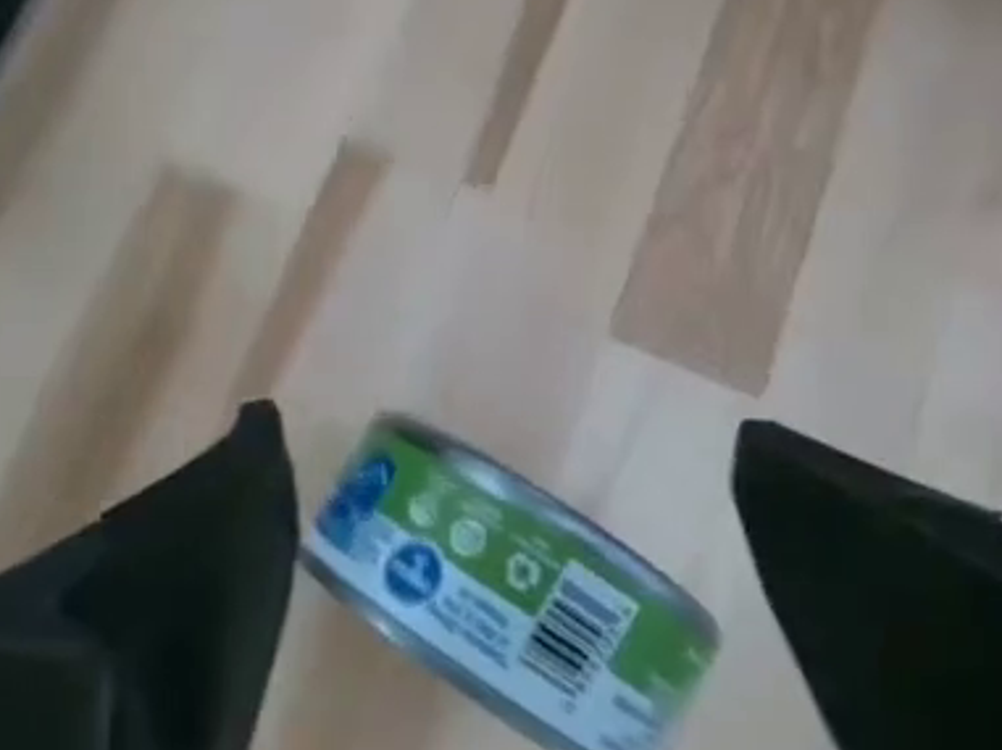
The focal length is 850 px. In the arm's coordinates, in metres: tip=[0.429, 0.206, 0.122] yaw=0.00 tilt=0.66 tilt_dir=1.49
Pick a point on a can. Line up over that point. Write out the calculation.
Can: pixel (493, 580)
Going straight down, the gripper lands at: (506, 477)
Error right in the picture ≈ -0.003 m
Error up in the picture ≈ -0.015 m
Picture right, in the arm's axes = (cos(yaw), sin(yaw)) = (cos(0.00), sin(0.00)) = (1.000, 0.000)
Picture up, in the arm's axes = (-sin(yaw), cos(yaw)) = (0.000, 1.000)
Move = error right × picture right + error up × picture up = -0.003 × (1.000, 0.000) + (-0.015) × (0.000, 1.000) = (-0.003, -0.015) m
New position = tip + move = (0.429, 0.206) + (-0.003, -0.015) = (0.426, 0.191) m
Distance to move = √((-0.003)² + (-0.015)²) = 0.015 m
Already lined up (within 0.02 m)? 0.015 < 0.02, so yes
